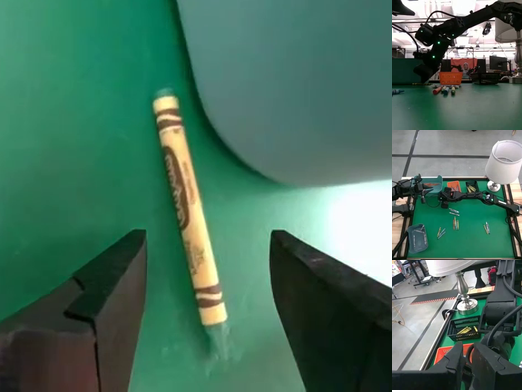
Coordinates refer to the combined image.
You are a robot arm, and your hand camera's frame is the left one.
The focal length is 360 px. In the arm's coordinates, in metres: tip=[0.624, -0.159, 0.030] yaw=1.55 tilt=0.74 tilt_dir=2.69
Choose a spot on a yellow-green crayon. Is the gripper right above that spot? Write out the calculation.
Yellow-green crayon: pixel (189, 218)
Going straight down, the gripper lands at: (205, 254)
Offset right in the picture ≈ -0.005 m
Offset up in the picture ≈ 0.012 m
Picture right, in the arm's axes = (cos(yaw), sin(yaw)) = (cos(1.55), sin(1.55)) = (0.021, 1.000)
Picture up, in the arm's axes = (-sin(yaw), cos(yaw)) = (-1.000, 0.021)
Move = offset right * picture right + offset up * picture up = -0.005 * (0.021, 1.000) + 0.012 * (-1.000, 0.021) = (-0.012, -0.005) m
New position = tip + move = (0.624, -0.159) + (-0.012, -0.005) = (0.612, -0.164) m
Length of the move = sqrt((-0.012)^2 + (-0.005)^2) = 0.013 m
Lined up (within 0.02 m)? 0.013 < 0.02, so yes
